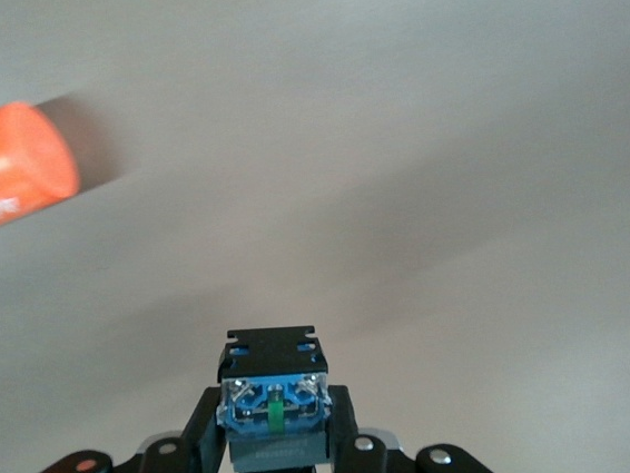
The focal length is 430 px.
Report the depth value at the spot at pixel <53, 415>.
27 centimetres from the camera.
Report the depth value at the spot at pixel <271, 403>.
13 centimetres from the camera.
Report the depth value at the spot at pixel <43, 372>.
25 centimetres from the camera.
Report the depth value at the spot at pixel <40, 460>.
27 centimetres from the camera.
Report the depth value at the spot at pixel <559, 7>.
24 centimetres from the camera.
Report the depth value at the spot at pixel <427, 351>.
30 centimetres from the camera.
